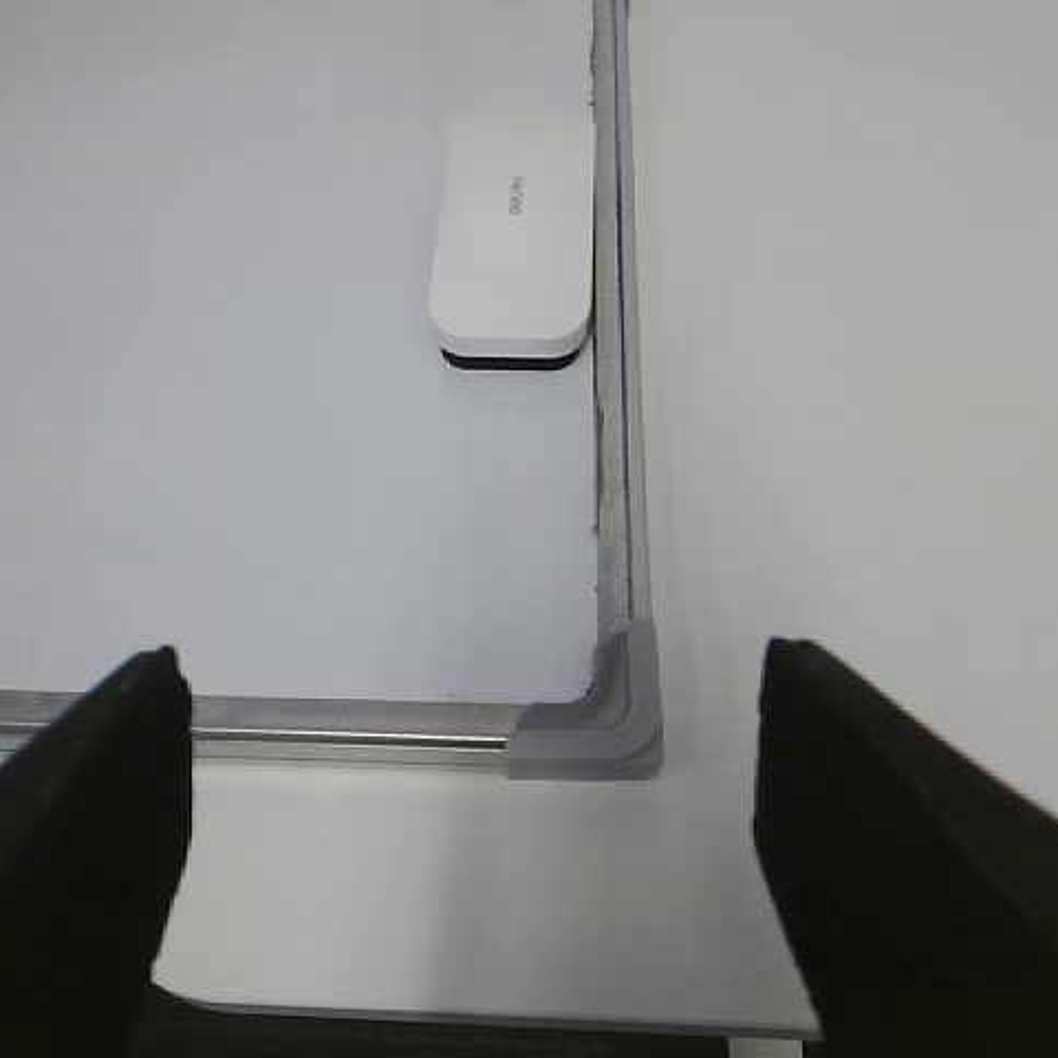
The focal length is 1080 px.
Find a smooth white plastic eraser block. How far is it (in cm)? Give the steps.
Position in the image: (510, 285)
Opposite edges: (438, 237), (590, 240)
Size in the image = √((590 − 438)² + (240 − 237)²) = 152 px
Real size ≈ 6.1 cm
Distance from the camera = focal length × real size / size in the image = 1080 × 6.1 / 152 = 43.3 cm
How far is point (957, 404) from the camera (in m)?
0.402
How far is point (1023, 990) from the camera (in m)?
0.069
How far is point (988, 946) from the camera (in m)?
0.074
